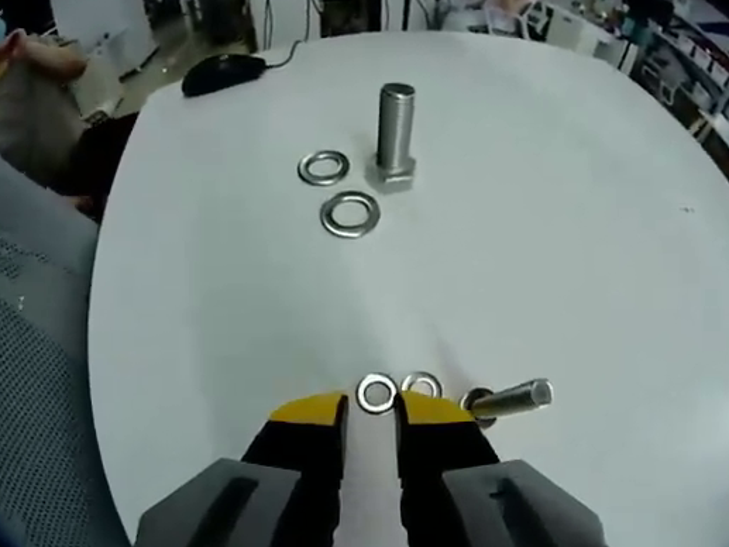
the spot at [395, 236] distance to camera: 17.2 centimetres
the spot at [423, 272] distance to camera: 16.0 centimetres
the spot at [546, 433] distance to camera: 11.5 centimetres
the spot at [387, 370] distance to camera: 13.5 centimetres
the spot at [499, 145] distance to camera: 21.9 centimetres
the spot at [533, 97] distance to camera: 27.6 centimetres
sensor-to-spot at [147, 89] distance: 201.6 centimetres
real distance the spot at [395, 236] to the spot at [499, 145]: 13.9 centimetres
